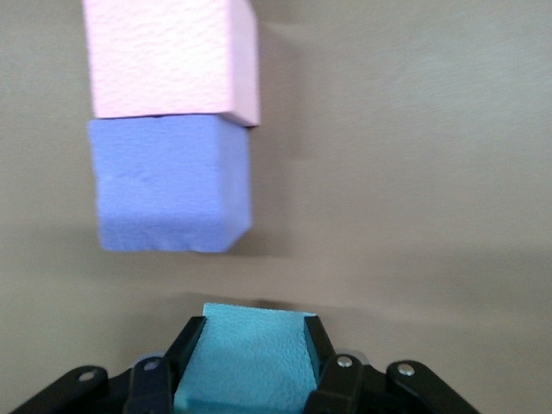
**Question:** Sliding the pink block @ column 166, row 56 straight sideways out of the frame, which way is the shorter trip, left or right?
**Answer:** left

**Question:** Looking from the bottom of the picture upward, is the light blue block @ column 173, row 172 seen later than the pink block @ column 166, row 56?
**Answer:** no

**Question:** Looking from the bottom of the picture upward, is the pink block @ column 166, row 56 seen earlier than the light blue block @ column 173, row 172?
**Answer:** no

